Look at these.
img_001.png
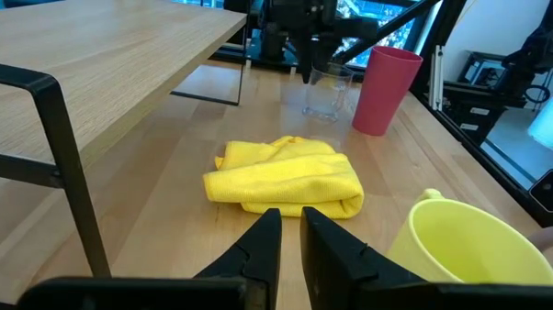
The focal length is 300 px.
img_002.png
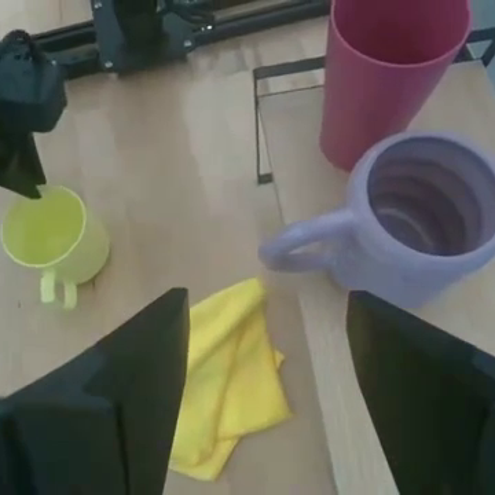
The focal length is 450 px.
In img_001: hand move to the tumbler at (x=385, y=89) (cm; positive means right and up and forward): [18, 1, 38]
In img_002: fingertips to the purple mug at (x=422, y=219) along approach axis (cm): 18
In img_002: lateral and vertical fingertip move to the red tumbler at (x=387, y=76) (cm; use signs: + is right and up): [8, 6]
